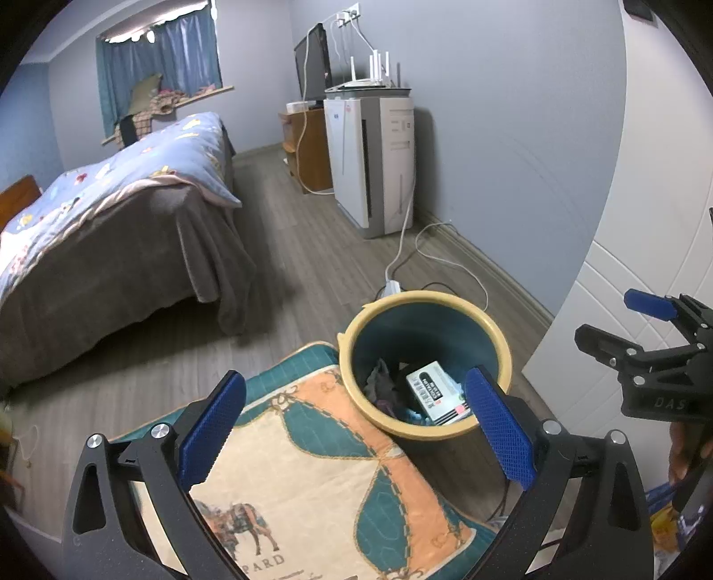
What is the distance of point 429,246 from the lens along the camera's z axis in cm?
105.0

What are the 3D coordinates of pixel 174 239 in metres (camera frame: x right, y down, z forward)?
(-0.476, -0.142, 0.588)

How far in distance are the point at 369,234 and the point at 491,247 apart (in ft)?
1.635

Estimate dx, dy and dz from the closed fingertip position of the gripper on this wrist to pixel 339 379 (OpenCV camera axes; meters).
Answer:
(-0.026, 0.091, 0.263)

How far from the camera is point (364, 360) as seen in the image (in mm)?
474

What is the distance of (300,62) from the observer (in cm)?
127.3

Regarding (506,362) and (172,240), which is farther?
(172,240)

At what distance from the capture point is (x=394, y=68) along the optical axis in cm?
87.1

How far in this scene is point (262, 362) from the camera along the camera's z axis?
0.706m

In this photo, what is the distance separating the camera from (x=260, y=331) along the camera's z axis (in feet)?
2.587

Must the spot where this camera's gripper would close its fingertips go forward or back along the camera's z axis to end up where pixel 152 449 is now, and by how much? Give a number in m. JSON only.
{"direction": "back", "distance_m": 0.077}

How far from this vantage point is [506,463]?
69mm

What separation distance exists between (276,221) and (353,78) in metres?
0.814

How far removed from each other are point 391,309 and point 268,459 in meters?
0.314

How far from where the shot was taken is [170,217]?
0.550 metres

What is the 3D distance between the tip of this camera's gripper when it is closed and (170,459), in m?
0.094

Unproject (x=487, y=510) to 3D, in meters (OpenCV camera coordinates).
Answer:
(0.266, 0.440, 0.383)

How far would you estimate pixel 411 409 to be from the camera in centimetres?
50.1

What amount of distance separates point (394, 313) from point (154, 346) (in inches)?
32.71

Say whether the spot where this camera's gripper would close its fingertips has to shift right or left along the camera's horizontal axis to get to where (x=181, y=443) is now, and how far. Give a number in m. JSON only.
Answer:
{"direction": "left", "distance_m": 0.054}

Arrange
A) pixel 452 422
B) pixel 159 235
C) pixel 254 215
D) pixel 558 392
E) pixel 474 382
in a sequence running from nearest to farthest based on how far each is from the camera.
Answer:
pixel 474 382 → pixel 452 422 → pixel 558 392 → pixel 159 235 → pixel 254 215

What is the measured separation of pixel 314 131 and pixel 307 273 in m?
0.883

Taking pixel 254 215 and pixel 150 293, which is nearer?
pixel 150 293

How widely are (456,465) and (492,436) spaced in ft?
1.718

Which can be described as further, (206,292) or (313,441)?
(206,292)

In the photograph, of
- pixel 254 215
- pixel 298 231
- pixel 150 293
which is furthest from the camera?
pixel 254 215

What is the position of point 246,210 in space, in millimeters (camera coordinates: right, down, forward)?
(-656, -497, 1477)
